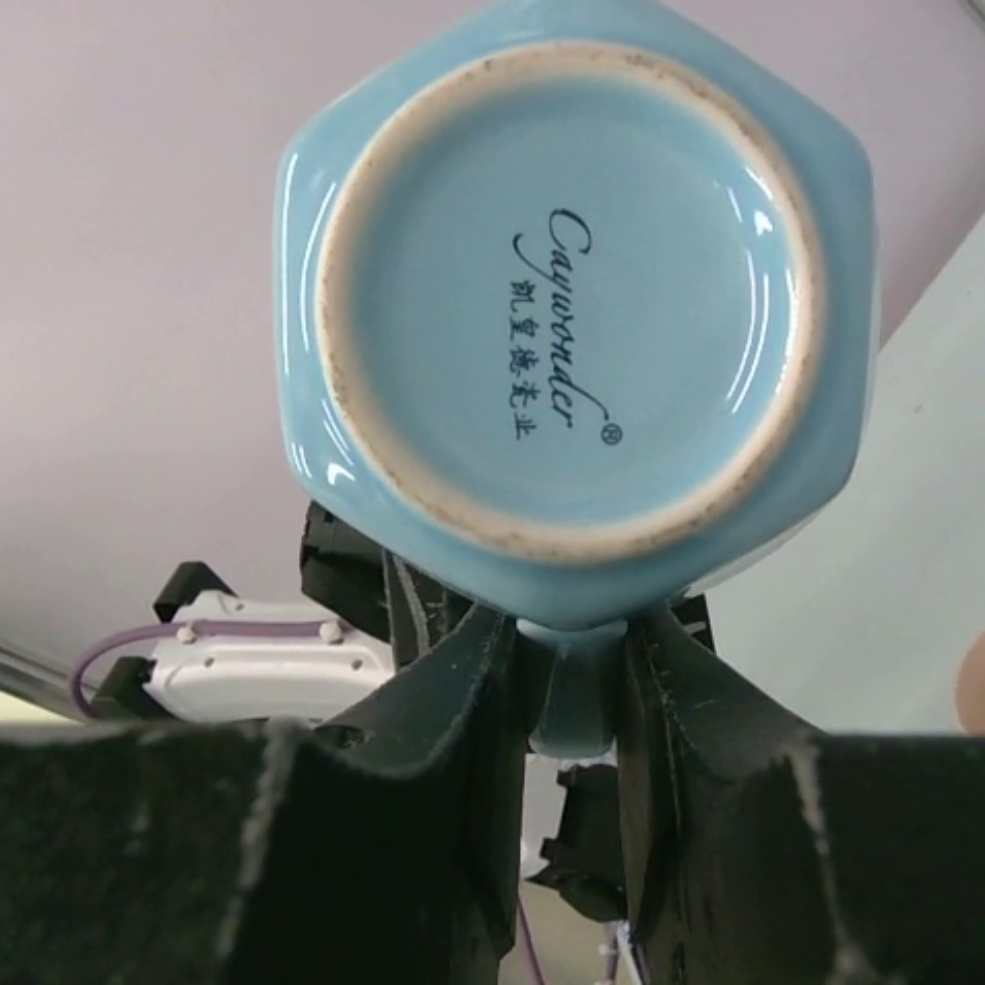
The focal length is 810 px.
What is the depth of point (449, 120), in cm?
8.8
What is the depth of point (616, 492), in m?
0.09
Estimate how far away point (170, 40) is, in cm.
63.3
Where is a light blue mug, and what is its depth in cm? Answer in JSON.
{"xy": [577, 246], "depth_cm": 9.2}
